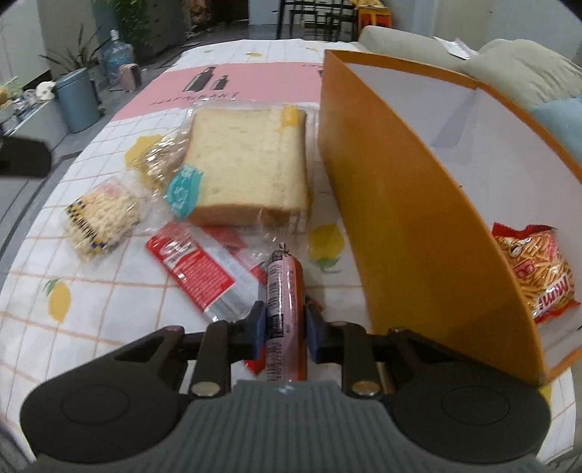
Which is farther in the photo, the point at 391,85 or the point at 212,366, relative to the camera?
the point at 391,85

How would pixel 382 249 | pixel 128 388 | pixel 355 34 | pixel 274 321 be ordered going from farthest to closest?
pixel 355 34 → pixel 382 249 → pixel 274 321 → pixel 128 388

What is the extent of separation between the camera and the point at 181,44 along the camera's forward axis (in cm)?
262.6

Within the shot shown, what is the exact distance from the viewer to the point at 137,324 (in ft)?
0.499

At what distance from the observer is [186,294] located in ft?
0.546

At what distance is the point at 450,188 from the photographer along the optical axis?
0.078 meters

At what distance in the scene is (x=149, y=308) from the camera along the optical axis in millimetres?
159

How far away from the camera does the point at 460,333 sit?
7.6cm

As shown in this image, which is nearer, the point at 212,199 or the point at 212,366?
the point at 212,366

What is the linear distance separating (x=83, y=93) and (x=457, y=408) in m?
1.885

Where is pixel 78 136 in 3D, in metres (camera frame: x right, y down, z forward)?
(-1.254, -0.655, 1.170)

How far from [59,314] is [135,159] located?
19.2 centimetres

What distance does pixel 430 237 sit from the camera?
0.094 metres

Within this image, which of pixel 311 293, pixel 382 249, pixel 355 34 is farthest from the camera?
pixel 355 34

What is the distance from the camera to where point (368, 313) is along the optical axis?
162 mm

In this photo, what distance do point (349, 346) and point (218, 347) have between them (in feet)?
0.129

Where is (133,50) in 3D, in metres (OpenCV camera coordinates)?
(-1.529, -1.943, 1.846)

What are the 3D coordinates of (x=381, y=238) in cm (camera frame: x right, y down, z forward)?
(5.1, -0.4, 14.1)

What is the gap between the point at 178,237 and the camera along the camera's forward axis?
18.6 cm

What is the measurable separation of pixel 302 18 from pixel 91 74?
10.215 ft

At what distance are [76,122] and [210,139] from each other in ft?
5.629

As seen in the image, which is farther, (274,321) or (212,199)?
(212,199)

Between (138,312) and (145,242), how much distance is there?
2.32 inches
